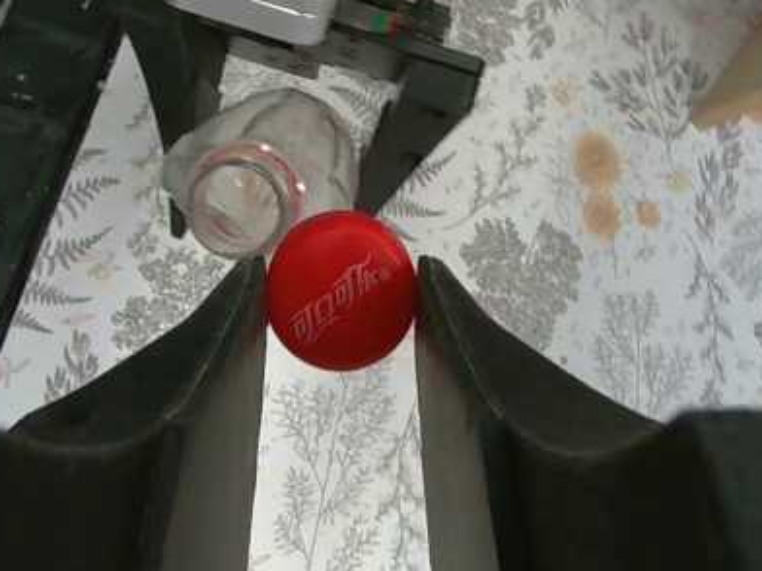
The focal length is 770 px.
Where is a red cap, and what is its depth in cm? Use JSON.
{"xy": [339, 272], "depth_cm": 14.0}
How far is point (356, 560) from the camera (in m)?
0.452
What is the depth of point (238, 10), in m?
0.178
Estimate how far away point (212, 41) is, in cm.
27.0
